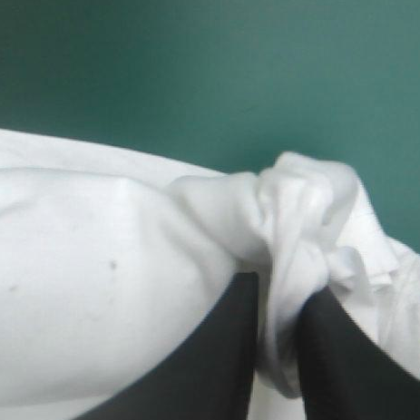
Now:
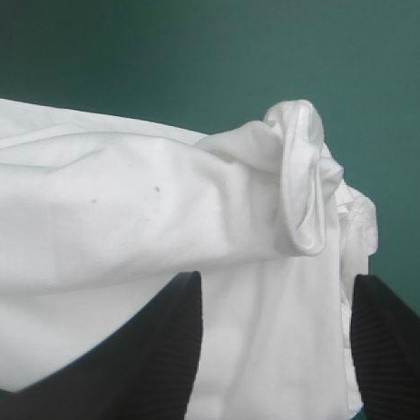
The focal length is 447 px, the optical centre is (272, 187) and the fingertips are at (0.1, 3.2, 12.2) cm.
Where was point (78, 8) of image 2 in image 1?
out of view
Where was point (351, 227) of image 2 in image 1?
[399, 304]
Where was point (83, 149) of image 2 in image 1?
[5, 199]
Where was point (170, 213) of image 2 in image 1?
[131, 307]
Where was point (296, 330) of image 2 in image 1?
out of view
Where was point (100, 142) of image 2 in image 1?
[32, 189]
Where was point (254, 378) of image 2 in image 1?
out of view
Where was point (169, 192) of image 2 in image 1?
[130, 271]
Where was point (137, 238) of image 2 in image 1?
[77, 347]
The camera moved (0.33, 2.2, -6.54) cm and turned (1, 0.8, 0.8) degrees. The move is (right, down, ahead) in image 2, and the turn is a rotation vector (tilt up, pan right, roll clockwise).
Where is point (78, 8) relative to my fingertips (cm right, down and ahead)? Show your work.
Match in image 1: out of view, so can't triangulate
Estimated depth: about 23.3 cm
Right of the camera: about -10.0 cm
Down from the camera: about -9.2 cm
Offset = (right, down, depth) - fingertips = (-10.0, -9.2, 23.3) - (0.1, 3.2, 12.2) = (-10.1, -12.4, 11.1) cm
Between the fingers? no
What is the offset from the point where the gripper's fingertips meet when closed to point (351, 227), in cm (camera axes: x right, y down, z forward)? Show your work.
Match in image 1: (399, 304)
Lens distortion: small
Without the rotation = (399, 304) rotated by (-1, -0.8, -0.8) degrees = (395, 310)
Shift in y = 310 - 227 = 83 px
Pixels from centre = 310 - 187 = 123 px
Depth = (focal length * move down - pixels from centre * move ahead) / shift = (447 * 2.2 - 123 * (-6.54)) / 83 = (983.4 - (-804.42)) / 83 = 1787.82 / 83 = 21.5 cm
Right of the camera = (x - centre x) * depth / focal length = (351 - 272) * 21.5 / 447 = 3.8 cm
Down from the camera = (y - centre y) * depth / focal length = (227 - 187) * 21.5 / 447 = 1.9 cm
Offset = (right, down, depth) - fingertips = (3.8, 1.9, 21.5) - (0.1, 3.2, 12.2) = (3.7, -1.3, 9.3) cm
Between the fingers? no
